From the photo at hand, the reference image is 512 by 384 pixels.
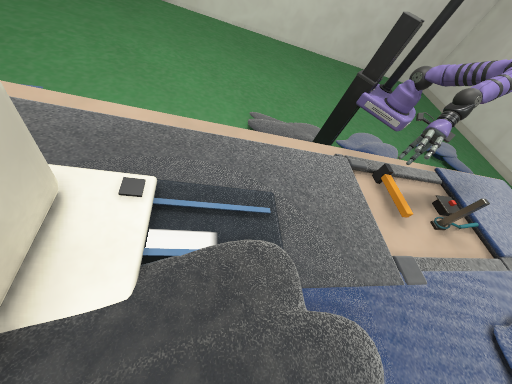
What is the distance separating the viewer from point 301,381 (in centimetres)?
38.4

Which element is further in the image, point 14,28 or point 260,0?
point 260,0

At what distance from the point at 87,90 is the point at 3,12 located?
131.0cm

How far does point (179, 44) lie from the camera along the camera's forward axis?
2820 millimetres

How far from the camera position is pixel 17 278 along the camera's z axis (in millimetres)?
390

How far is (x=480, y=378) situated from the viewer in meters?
0.59

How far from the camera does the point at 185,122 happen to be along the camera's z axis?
859mm

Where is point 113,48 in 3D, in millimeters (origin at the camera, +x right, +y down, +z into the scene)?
(-1473, -1483, 2331)

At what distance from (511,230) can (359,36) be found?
4378mm

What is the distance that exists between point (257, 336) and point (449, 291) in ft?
2.33

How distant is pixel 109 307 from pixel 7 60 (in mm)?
2529

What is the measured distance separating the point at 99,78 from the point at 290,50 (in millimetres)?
3145

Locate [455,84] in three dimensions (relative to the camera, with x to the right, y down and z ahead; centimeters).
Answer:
(92.4, -49.8, 104.5)

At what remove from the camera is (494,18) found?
12.908 ft

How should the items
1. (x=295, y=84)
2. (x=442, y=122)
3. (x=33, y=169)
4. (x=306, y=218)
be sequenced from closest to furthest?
1. (x=33, y=169)
2. (x=306, y=218)
3. (x=442, y=122)
4. (x=295, y=84)

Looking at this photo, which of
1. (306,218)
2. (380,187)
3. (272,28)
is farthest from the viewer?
(272,28)

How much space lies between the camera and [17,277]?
0.39 meters

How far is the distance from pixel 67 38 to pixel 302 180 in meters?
2.82

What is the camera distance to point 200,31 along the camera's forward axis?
127.48 inches

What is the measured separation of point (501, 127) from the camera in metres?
3.69

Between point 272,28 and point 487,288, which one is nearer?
point 487,288

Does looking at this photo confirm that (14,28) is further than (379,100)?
Yes

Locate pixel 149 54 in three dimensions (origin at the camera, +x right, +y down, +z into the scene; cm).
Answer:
(-116.9, -151.0, 247.6)
